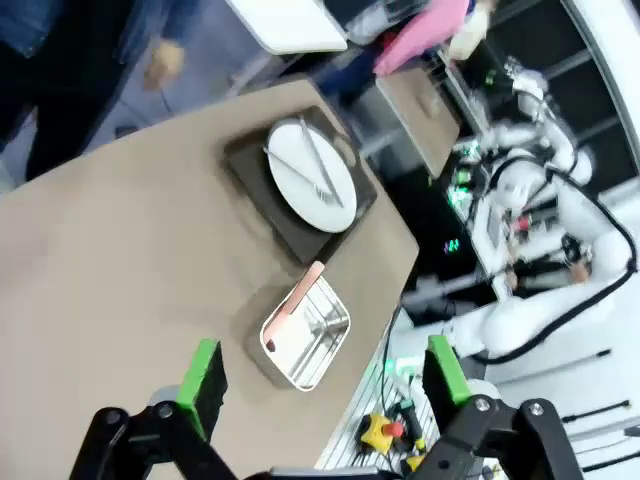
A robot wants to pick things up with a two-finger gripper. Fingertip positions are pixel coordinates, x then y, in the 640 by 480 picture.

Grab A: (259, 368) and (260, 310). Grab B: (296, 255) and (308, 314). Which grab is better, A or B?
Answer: B

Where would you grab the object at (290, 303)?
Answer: [[235, 341], [282, 336]]

